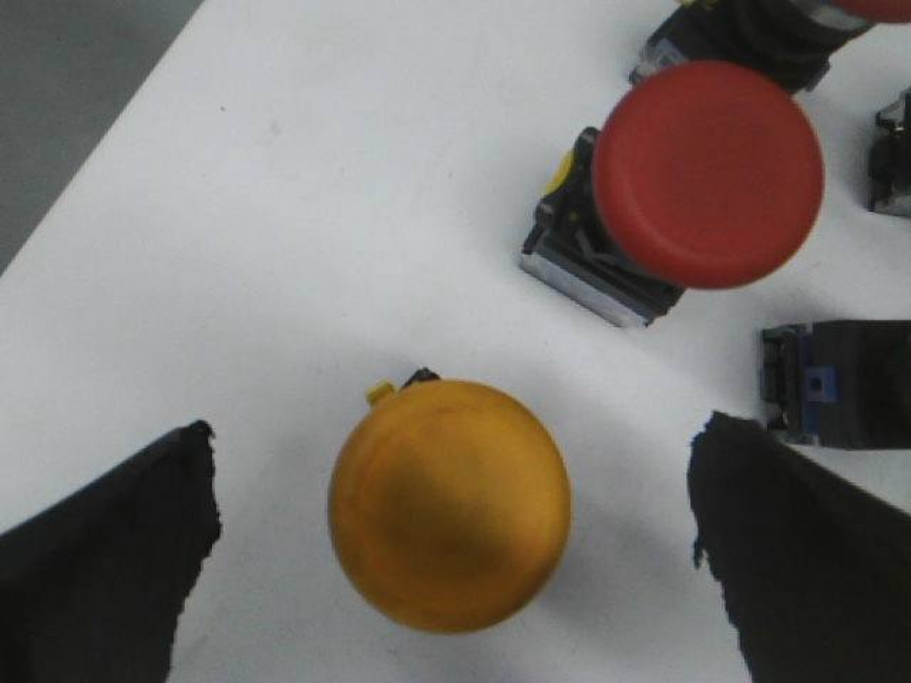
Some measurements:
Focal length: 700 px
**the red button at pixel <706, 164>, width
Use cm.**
Approximately 3.8cm.

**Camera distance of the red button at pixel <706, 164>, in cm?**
Maybe 11.5cm.

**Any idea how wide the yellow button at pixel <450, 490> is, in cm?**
I'd put it at 3.8cm.

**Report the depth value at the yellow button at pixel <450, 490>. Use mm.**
It's about 108mm away.

